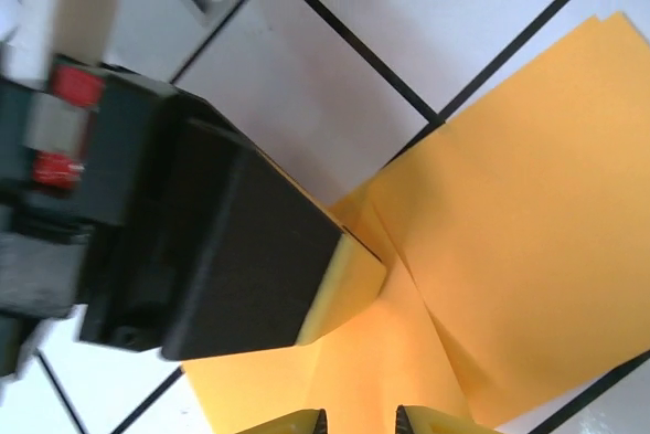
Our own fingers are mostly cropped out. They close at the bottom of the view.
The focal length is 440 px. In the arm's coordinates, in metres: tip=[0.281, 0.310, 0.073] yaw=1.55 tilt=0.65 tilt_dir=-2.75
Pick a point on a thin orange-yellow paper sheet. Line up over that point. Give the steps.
Thin orange-yellow paper sheet: pixel (537, 232)
Spot straight below the gripper: (412, 389)
Offset right in the image ~ 0.043 m
Offset up in the image ~ 0.051 m
Image right, in the arm's axes = (cos(yaw), sin(yaw)) = (cos(1.55), sin(1.55)) = (0.021, 1.000)
Image up, in the arm's axes = (-sin(yaw), cos(yaw)) = (-1.000, 0.021)
Move = offset right * image right + offset up * image up = 0.043 * (0.021, 1.000) + 0.051 * (-1.000, 0.021) = (-0.050, 0.044) m
Target = tip + move = (0.281, 0.310) + (-0.050, 0.044) = (0.231, 0.354) m
Length of the move = sqrt((-0.050)**2 + 0.044**2) = 0.067 m
Lined up before moving (within 0.02 m)? 0.067 >= 0.02, so no
